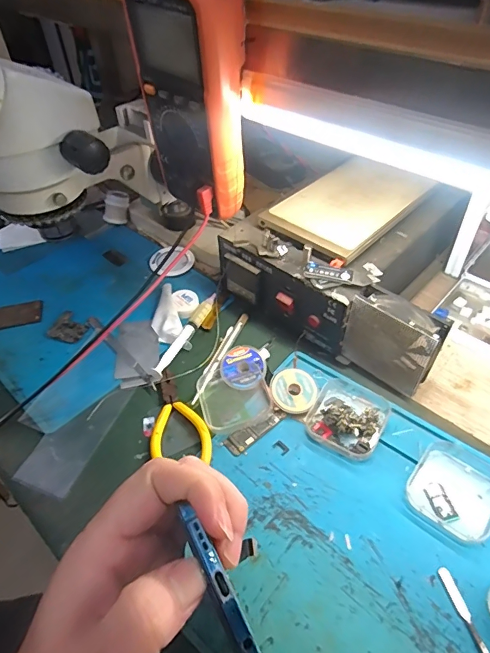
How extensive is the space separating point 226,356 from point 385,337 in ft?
0.509

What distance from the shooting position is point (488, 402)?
0.415 meters

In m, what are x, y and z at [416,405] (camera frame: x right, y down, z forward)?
(0.163, 0.075, 0.415)

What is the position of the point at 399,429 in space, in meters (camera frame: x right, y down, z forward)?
(0.139, 0.093, 0.394)

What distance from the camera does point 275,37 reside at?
0.312 metres

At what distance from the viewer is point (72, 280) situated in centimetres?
55.3

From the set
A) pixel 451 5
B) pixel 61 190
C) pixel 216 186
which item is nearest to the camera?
pixel 451 5

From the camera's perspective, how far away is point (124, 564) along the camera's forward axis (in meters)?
0.176

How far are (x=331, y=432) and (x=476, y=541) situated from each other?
0.427ft

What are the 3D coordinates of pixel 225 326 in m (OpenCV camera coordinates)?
(-0.022, 0.000, 0.486)

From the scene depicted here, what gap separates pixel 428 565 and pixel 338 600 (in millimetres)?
72

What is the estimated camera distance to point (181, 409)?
1.338 ft

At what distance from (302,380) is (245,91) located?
0.845 ft

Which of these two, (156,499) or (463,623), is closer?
(156,499)

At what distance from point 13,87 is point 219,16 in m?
0.171

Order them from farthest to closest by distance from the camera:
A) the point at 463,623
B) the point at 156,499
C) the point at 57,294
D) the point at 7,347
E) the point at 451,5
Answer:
the point at 57,294, the point at 7,347, the point at 463,623, the point at 451,5, the point at 156,499

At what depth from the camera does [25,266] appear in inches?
22.84

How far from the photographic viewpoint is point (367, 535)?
0.333 meters

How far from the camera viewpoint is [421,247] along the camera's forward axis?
1.614 feet

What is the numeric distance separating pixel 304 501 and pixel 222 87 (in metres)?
0.324

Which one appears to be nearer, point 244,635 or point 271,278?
point 244,635

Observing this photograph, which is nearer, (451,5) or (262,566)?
(451,5)

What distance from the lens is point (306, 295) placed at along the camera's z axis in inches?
16.63
